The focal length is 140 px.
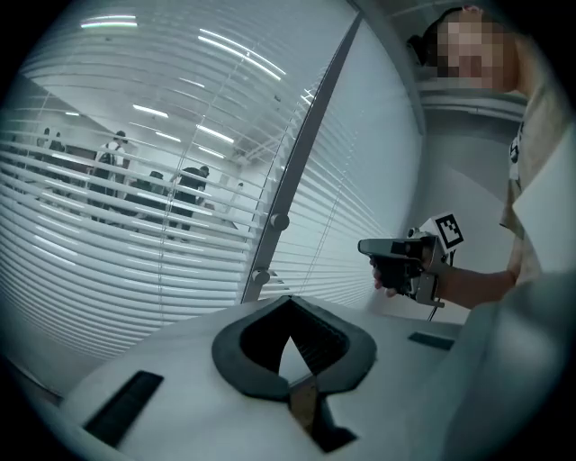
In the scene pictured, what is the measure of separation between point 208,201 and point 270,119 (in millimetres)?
175

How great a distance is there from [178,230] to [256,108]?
231mm

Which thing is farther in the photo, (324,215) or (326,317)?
(324,215)

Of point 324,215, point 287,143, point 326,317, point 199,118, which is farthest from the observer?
point 324,215

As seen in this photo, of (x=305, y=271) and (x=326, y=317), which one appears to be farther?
(x=305, y=271)

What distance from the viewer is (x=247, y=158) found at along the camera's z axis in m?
0.199

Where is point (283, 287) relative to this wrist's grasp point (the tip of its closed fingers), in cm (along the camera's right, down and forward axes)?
(-2.4, 8.8, 21.0)

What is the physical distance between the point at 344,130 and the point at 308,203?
0.765 ft

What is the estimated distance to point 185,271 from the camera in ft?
0.610

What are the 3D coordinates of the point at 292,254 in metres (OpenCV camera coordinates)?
(0.006, 0.054, 0.305)

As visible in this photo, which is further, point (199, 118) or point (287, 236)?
point (287, 236)

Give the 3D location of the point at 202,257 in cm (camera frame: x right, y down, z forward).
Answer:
(-14.4, 4.5, 19.8)

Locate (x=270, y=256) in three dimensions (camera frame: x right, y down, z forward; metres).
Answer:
(-0.036, 0.048, 0.249)

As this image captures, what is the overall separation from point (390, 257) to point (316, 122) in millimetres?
276

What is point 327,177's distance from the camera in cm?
30.4

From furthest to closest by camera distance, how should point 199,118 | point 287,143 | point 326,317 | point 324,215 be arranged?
point 324,215 → point 287,143 → point 199,118 → point 326,317

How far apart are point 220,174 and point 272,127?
4.78 inches

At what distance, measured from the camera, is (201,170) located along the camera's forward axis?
0.167 meters

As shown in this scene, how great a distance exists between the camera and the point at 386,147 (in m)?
0.435

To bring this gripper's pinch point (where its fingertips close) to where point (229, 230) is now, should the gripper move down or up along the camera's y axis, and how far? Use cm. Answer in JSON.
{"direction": "up", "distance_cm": 5.4}

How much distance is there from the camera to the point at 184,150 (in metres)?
0.146

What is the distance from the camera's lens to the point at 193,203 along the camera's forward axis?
0.174m

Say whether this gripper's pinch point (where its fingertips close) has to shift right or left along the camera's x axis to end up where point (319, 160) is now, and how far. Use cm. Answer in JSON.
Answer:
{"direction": "right", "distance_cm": 5.7}

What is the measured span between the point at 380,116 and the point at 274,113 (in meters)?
0.477

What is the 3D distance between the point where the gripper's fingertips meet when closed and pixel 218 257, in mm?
165

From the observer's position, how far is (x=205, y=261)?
0.203 meters

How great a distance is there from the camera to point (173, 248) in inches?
6.63
